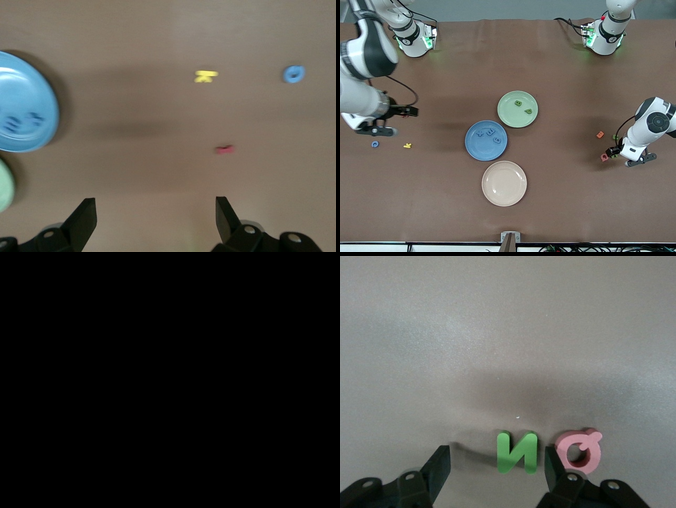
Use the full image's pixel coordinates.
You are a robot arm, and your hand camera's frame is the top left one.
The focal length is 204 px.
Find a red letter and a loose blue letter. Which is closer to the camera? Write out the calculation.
Red letter: pixel (224, 150), depth ≈ 43.0 cm
Loose blue letter: pixel (293, 73), depth ≈ 36.9 cm
Comparison: 36.9 < 43.0
Closer: loose blue letter
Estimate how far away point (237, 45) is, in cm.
35.9
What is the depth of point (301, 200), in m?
0.483
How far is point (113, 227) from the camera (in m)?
0.525
